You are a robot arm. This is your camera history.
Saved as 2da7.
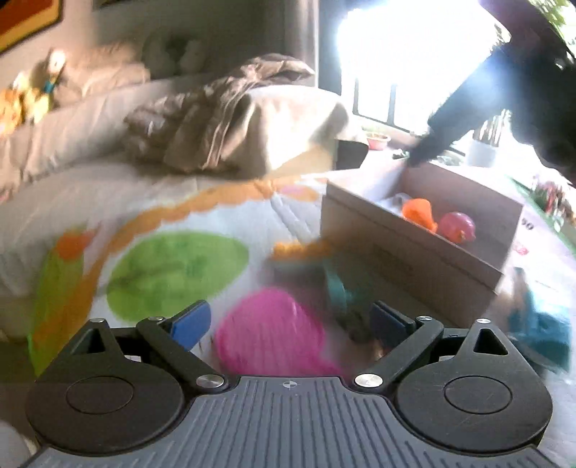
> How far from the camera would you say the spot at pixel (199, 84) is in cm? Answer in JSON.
{"value_cm": 100.5}
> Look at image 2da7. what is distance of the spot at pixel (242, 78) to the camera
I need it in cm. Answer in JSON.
{"value_cm": 66.1}
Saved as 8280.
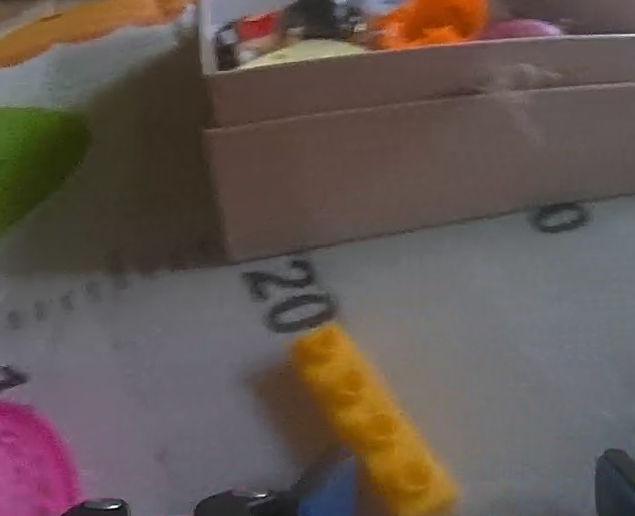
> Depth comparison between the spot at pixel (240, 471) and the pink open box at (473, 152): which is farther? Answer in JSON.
{"value": "pink open box at (473, 152)"}
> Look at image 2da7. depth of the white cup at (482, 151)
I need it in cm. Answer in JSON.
{"value_cm": 145.8}
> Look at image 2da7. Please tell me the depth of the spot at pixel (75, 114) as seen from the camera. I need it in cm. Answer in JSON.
{"value_cm": 78.6}
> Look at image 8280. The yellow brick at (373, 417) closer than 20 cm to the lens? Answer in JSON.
{"value": true}
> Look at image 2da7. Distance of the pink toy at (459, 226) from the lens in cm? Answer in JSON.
{"value_cm": 27.2}
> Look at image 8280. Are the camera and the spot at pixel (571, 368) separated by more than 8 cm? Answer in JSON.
{"value": true}
